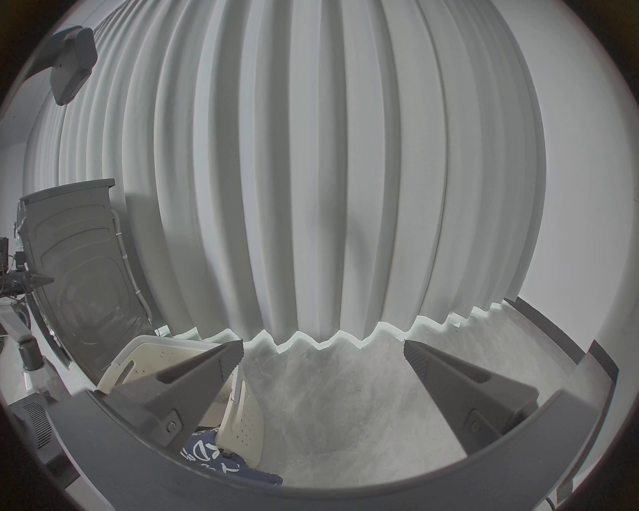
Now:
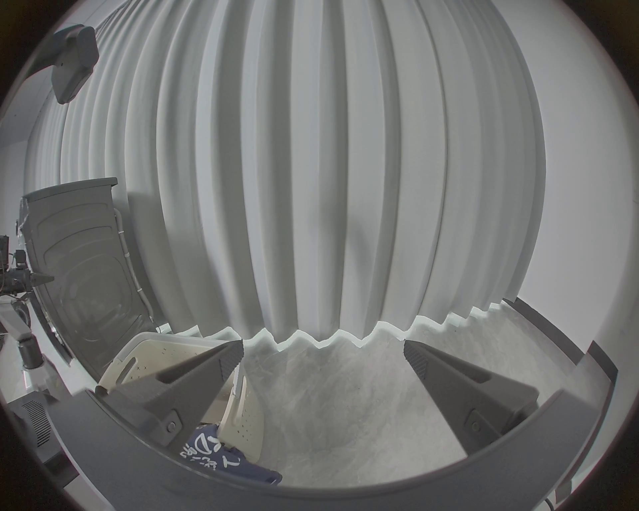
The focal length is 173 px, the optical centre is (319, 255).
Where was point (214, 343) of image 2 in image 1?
[212, 345]
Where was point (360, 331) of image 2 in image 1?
[360, 332]
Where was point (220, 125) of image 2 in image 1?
[218, 125]
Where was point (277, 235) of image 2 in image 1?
[276, 236]
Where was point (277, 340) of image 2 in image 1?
[276, 342]
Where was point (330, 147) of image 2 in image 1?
[329, 147]
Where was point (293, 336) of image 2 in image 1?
[293, 338]
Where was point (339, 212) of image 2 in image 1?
[339, 213]
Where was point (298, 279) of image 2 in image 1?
[297, 280]
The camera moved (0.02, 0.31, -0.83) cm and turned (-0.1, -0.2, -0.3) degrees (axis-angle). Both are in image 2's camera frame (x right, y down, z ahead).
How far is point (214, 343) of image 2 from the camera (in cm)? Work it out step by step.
In image 1: (212, 345)
Lens distortion: too large to triangulate
Depth by eye ≈ 38.2 cm
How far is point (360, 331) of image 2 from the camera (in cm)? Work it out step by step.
In image 1: (360, 332)
Lens distortion: small
Without the rotation = (360, 332) rotated by (0.1, 0.2, 0.3) degrees = (360, 332)
Parallax in y = 332 - 331 = 1 px, too small to triangulate
Depth by eye ≈ 77.1 cm
